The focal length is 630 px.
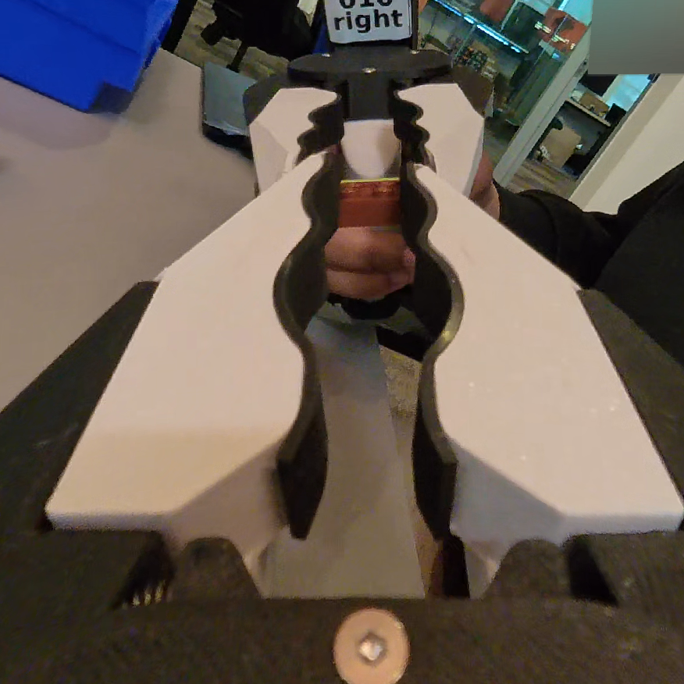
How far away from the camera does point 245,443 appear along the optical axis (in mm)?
75

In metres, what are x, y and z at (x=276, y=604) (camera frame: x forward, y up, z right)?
(0.059, -0.021, -0.005)

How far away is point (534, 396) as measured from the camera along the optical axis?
3.07 inches

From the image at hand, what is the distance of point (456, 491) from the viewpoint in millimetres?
76

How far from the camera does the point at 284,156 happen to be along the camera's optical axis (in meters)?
0.176

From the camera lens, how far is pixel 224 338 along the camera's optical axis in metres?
0.087

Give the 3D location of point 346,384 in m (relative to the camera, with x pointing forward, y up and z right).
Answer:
(0.304, -0.017, 0.004)

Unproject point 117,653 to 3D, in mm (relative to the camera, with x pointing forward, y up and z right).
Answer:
(57, -24, -17)

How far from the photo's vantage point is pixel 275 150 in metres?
0.182

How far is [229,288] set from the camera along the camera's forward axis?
0.095 meters

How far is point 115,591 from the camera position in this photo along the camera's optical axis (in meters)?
0.064

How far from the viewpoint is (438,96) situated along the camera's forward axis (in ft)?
0.707
